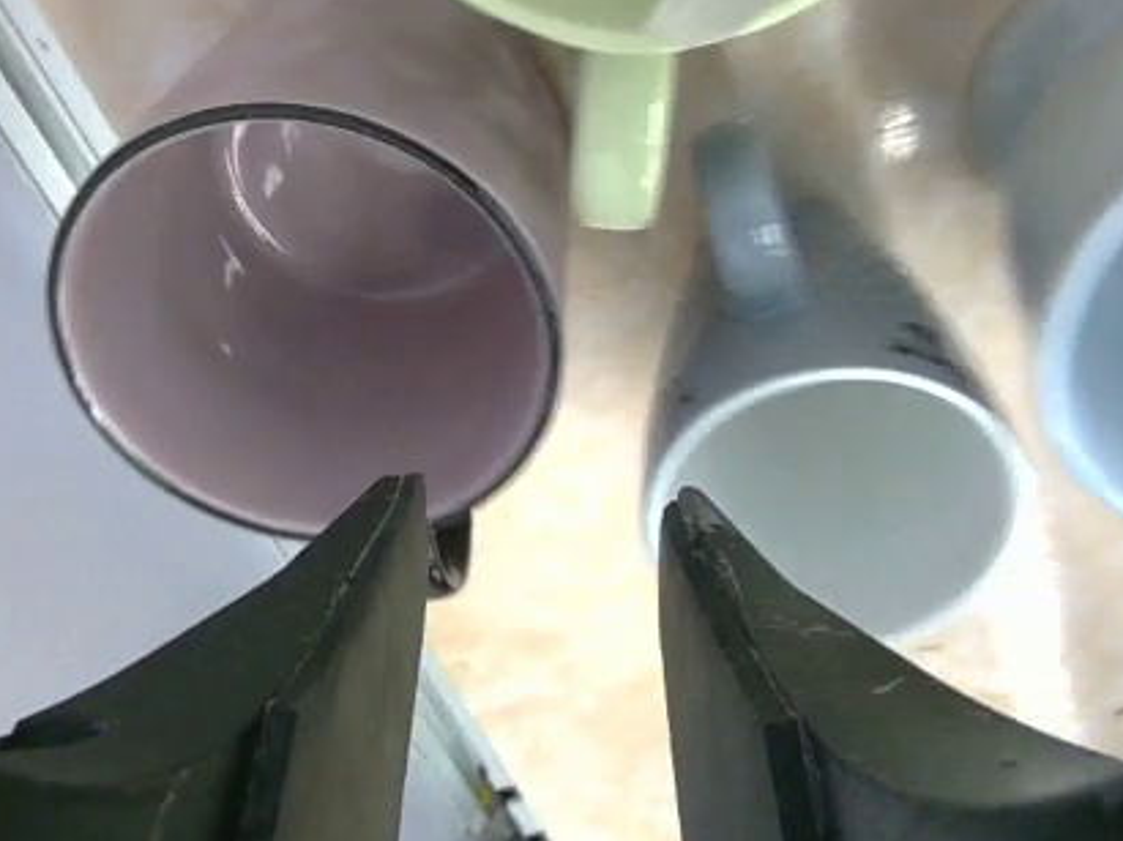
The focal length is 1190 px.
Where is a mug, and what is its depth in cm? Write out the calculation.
Position in the image: (832, 427)
Opposite edges: (670, 361), (994, 411)
Apparent span = sqrt((994 - 670)^2 + (411 - 361)^2) = 328 px
Actual span ≈ 5.9 cm
Depth = focal length * actual span / apparent span = 1190 * 5.9 / 328 = 21.4 cm
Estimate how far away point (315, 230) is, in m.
0.291
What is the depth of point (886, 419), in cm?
22.7
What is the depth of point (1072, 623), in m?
0.352
